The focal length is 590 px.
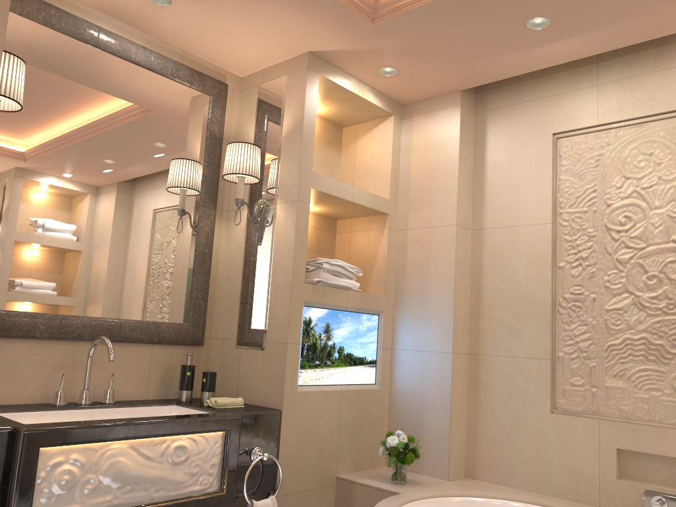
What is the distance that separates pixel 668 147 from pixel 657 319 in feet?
2.42

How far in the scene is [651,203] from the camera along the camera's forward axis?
8.30 ft

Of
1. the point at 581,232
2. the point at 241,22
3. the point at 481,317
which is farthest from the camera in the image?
the point at 481,317

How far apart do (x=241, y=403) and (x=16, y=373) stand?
0.87 metres

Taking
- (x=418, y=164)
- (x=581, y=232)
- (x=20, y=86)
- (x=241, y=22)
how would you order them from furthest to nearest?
(x=418, y=164)
(x=581, y=232)
(x=241, y=22)
(x=20, y=86)

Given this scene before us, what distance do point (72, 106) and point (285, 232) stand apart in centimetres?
102

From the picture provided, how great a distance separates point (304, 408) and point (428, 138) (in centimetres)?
156

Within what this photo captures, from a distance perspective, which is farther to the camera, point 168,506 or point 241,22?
point 241,22

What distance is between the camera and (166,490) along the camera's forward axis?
205 centimetres

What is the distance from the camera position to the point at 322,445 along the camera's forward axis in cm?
268

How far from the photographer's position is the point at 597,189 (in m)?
2.69

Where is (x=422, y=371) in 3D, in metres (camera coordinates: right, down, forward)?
(0.43, 0.60, 2.96)

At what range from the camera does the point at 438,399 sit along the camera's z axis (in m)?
2.87

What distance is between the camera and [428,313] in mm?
2988

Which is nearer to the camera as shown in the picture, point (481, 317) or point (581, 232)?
point (581, 232)

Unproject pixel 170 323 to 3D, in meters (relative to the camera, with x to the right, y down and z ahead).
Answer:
(-0.76, 0.32, 2.65)

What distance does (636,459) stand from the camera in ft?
7.98

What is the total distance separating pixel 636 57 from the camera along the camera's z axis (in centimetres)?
264

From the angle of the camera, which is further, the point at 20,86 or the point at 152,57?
the point at 152,57

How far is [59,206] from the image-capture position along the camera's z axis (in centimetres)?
232

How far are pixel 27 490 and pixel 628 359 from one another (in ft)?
7.52

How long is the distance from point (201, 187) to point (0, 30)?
137 centimetres

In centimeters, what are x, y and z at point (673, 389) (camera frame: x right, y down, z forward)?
(136, 55, 237)
